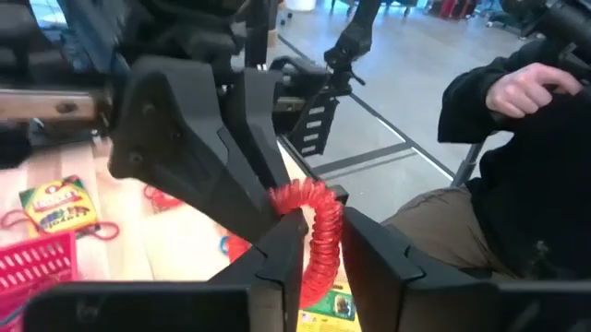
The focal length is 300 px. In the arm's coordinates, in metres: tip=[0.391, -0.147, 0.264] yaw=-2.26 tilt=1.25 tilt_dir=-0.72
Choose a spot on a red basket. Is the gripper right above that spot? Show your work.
Red basket: pixel (38, 261)
Where the gripper would land: (325, 220)
Offset right in the image: about -0.276 m
Offset up in the image: about 0.118 m (as if seen from straight overhead; perspective puts the point's pixel below the landing spot)
Image right, in the arm's axes = (cos(yaw), sin(yaw)) = (cos(-2.26), sin(-2.26)) = (-0.636, -0.772)
Image up, in the arm's axes = (-sin(yaw), cos(yaw)) = (0.772, -0.636)
Move = offset right * image right + offset up * image up = -0.276 * (-0.636, -0.772) + 0.118 * (0.772, -0.636) = (0.267, 0.138) m
New position = tip + move = (0.391, -0.147) + (0.267, 0.138) = (0.658, -0.009) m
Length of the move = sqrt(0.267^2 + 0.138^2) = 0.301 m
Lined up (within 0.02 m)? 0.301 >= 0.02, so no
